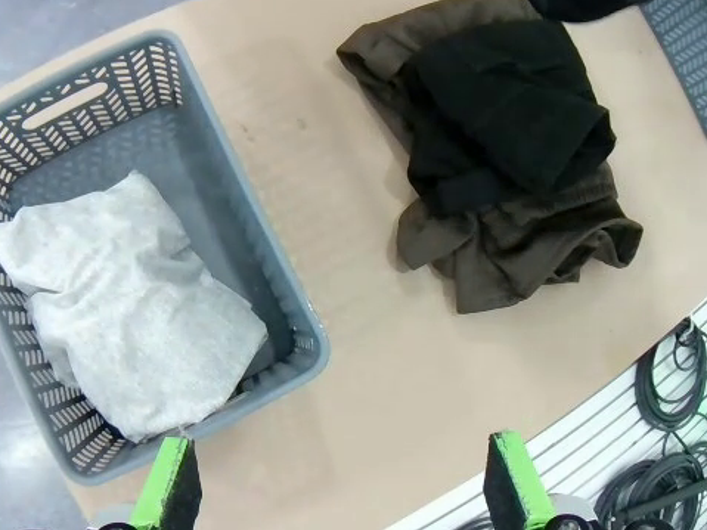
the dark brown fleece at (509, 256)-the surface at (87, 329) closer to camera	the surface at (87, 329)
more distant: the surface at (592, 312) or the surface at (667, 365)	the surface at (667, 365)
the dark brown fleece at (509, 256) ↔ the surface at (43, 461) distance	130.7 centimetres
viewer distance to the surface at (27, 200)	45.8 centimetres
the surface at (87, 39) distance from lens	134.2 centimetres
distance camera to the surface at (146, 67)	41.9 centimetres
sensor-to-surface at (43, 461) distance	119.3 centimetres
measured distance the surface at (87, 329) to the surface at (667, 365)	81.7 centimetres
